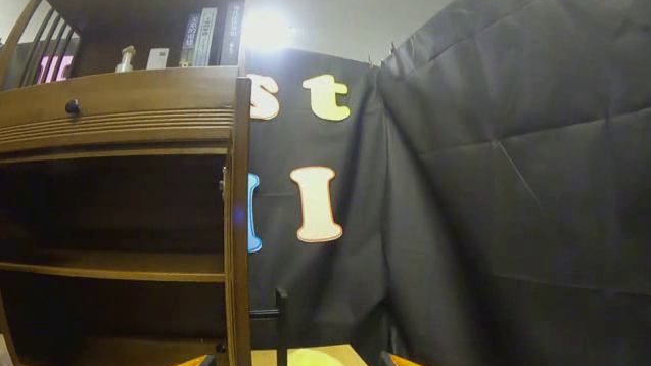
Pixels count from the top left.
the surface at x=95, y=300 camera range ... 26.1 inches.
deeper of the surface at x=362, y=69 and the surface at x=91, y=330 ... The surface at x=362, y=69.
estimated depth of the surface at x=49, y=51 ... 23.6 inches.
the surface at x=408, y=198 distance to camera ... 44.0 inches.
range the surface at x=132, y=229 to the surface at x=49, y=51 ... 25.2 inches.
